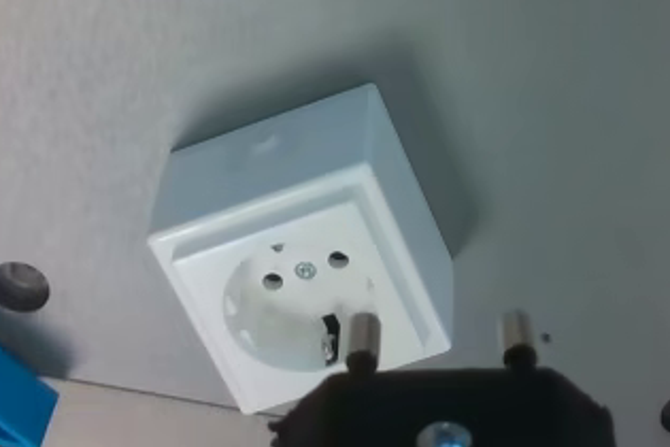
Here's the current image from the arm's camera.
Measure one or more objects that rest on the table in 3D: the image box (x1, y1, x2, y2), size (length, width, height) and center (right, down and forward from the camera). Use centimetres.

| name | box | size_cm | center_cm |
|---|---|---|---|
| white power socket | [149, 85, 453, 413] | [6.2, 6.0, 4.8] | [-0.6, 0.4, 34.9] |

